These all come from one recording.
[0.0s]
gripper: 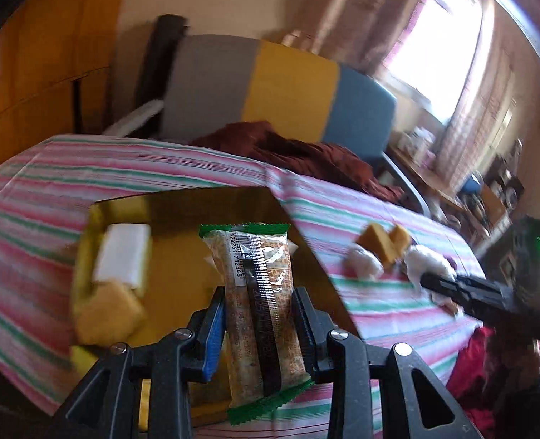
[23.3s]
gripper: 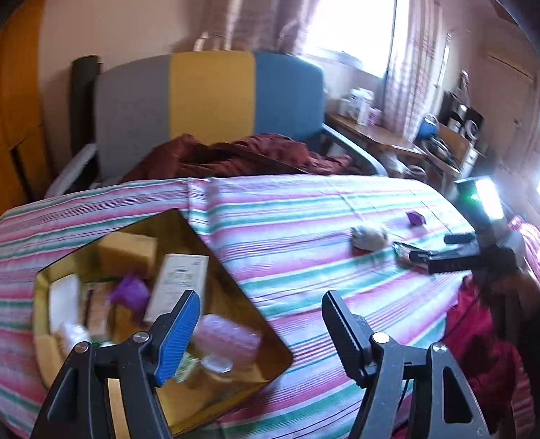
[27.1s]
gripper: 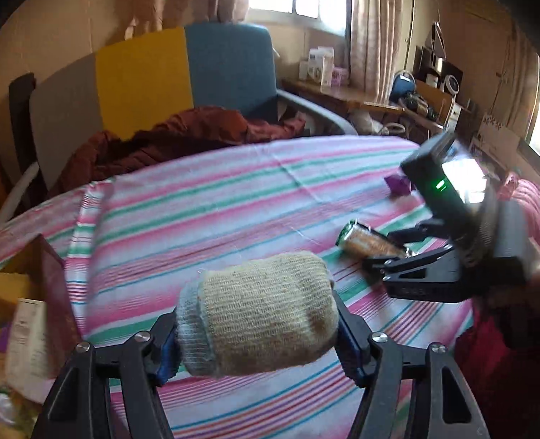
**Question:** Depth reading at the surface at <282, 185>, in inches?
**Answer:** Measured from the camera, the surface at <282, 185> is 13.1 inches away.

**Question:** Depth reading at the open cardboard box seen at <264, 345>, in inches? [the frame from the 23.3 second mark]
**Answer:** The depth of the open cardboard box seen at <264, 345> is 8.0 inches.

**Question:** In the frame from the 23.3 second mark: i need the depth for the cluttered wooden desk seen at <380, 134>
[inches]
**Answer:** The photo places the cluttered wooden desk seen at <380, 134> at a depth of 45.1 inches.

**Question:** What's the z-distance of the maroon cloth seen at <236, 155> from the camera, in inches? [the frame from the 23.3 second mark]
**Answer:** From the lens, the maroon cloth seen at <236, 155> is about 24.1 inches away.

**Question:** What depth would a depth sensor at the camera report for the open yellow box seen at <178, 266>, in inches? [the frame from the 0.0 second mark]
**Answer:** From the lens, the open yellow box seen at <178, 266> is about 10.2 inches away.

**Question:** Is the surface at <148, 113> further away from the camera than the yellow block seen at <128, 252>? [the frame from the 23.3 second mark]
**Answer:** Yes

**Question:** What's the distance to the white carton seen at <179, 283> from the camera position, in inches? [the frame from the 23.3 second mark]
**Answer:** From the lens, the white carton seen at <179, 283> is about 8.6 inches away.

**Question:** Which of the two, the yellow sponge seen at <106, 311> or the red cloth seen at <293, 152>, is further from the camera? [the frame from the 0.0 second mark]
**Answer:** Of the yellow sponge seen at <106, 311> and the red cloth seen at <293, 152>, the more remote from the camera is the red cloth.

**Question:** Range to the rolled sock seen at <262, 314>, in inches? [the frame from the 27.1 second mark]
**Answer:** The range from the camera to the rolled sock seen at <262, 314> is 3.1 inches.

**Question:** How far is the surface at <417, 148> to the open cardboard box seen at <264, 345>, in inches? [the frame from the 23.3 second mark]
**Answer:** The distance of the surface at <417, 148> from the open cardboard box seen at <264, 345> is about 59.4 inches.

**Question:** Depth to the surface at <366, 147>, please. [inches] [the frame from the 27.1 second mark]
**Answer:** The surface at <366, 147> lies at roughly 18.9 inches from the camera.

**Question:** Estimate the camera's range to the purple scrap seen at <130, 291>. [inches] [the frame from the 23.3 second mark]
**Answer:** The depth of the purple scrap seen at <130, 291> is 8.4 inches.

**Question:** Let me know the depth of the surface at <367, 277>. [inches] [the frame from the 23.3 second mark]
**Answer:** The distance between the lens and the surface at <367, 277> is 13.1 inches.

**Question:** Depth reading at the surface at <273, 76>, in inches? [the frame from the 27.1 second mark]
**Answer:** Seen from the camera, the surface at <273, 76> lies at a depth of 32.5 inches.

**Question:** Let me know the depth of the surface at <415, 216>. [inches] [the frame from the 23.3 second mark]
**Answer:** Along the camera's viewing axis, the surface at <415, 216> is 18.3 inches out.

